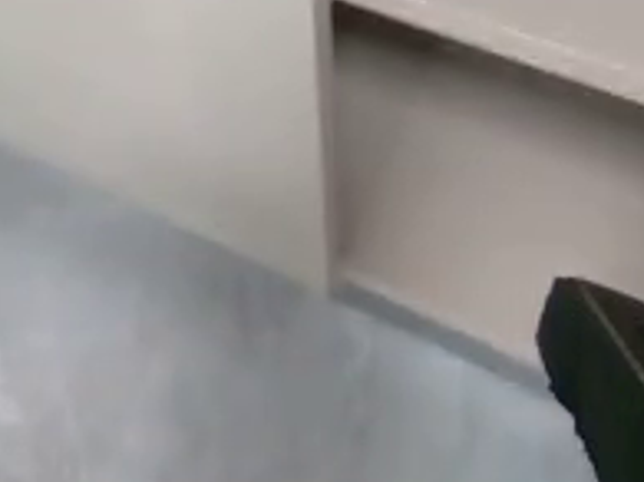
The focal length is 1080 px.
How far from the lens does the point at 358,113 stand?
0.84 metres

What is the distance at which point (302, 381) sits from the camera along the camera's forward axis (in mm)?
858

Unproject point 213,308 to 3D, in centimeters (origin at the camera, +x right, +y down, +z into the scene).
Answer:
(-9.0, 5.5, 88.8)

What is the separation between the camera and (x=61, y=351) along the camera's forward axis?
0.88m

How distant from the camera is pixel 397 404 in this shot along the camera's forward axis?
847mm

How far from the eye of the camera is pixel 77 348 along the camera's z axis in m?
0.88

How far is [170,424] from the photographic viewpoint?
0.85 metres

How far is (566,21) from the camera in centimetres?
52.4

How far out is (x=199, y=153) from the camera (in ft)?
2.24

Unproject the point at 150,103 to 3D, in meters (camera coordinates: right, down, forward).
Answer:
(-0.105, -0.084, 0.658)

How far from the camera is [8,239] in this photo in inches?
36.39
